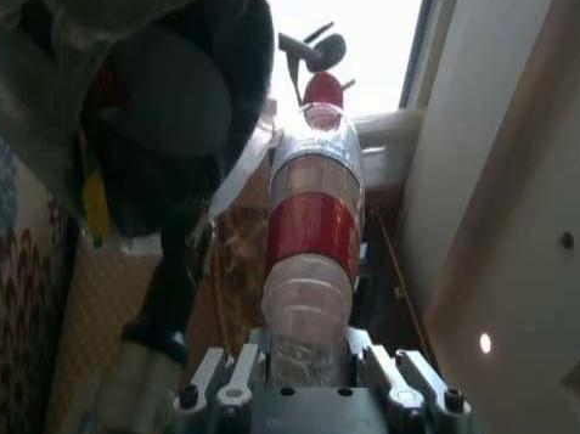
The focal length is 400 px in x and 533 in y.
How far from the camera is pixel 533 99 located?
233.7 centimetres

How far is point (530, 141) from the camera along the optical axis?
7.989 ft

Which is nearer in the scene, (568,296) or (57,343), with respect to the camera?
(57,343)

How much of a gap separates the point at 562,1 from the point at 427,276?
1865 mm

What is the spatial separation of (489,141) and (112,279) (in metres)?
2.345

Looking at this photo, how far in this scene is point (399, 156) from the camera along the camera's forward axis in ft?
12.503

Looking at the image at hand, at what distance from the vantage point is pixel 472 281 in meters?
3.094

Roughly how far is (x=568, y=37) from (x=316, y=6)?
5.493 feet

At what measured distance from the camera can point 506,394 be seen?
2844 millimetres

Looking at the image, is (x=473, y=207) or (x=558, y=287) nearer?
(x=558, y=287)

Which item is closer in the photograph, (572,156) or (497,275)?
(572,156)

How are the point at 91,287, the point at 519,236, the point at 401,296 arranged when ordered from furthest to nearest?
the point at 401,296 → the point at 519,236 → the point at 91,287

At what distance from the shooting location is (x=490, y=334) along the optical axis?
2.940 metres

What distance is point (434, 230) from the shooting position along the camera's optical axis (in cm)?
327.5

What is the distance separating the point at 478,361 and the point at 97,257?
2.949 meters

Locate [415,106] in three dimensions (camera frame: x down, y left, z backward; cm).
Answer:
(-74.8, -112.4, -355.2)

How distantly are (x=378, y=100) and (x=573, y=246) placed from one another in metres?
1.865

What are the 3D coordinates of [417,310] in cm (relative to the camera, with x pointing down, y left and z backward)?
(63.8, -116.0, -360.9)

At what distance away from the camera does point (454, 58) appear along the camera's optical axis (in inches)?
115.03

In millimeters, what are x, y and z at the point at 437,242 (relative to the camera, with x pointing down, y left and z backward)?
(155, -1200, -3237)

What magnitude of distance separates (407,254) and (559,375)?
5.080ft

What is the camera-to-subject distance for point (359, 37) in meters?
3.274

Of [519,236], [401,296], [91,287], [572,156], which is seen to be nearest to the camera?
[91,287]
